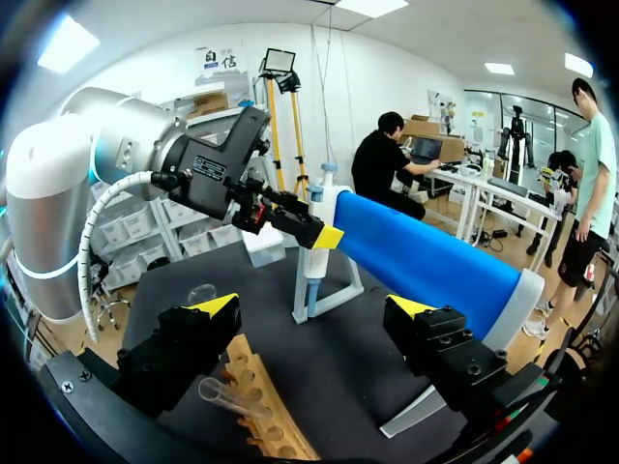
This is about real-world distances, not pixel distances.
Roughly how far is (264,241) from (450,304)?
499mm

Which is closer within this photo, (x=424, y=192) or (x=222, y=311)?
(x=222, y=311)

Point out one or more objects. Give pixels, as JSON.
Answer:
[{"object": "clear test tube", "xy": [232, 398]}]

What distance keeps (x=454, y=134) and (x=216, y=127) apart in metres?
4.845

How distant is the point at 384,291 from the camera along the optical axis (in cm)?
42.6

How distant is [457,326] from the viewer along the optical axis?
56 mm

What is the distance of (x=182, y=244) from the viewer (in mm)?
1685

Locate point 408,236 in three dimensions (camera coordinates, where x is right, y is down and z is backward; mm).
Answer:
(79, 9, -156)

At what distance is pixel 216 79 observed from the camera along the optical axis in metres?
1.587

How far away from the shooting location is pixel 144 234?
1.392 m

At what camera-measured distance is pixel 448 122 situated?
11.196ft

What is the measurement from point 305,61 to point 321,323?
105.81 inches

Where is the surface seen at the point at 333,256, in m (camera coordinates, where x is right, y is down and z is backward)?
(0.055, 0.087, -0.568)

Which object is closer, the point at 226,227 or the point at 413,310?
the point at 413,310

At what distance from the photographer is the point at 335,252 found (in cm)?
58.1

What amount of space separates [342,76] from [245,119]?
283.1 cm

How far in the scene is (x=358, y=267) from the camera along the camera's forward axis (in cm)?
51.0

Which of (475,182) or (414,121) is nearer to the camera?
(475,182)
